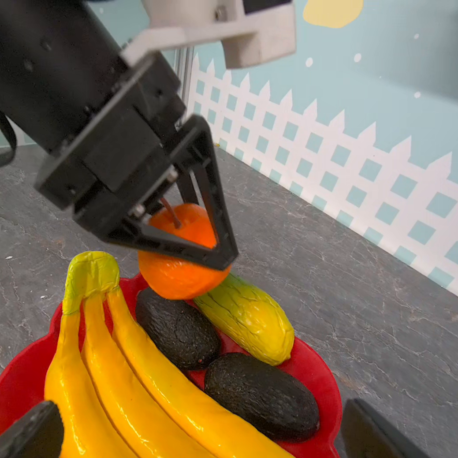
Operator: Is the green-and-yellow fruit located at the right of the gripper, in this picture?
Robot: yes
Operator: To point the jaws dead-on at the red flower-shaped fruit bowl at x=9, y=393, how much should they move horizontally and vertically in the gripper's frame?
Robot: left by 0.134 metres, down by 0.090 metres
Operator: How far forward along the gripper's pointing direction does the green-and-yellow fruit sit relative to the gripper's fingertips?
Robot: approximately 0.143 metres
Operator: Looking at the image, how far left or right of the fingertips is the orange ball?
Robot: left by 0.012 metres
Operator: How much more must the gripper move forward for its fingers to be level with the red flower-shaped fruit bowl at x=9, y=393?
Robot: approximately 0.084 metres
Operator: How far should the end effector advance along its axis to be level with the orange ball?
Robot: approximately 0.102 metres
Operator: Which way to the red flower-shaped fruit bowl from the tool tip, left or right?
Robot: left
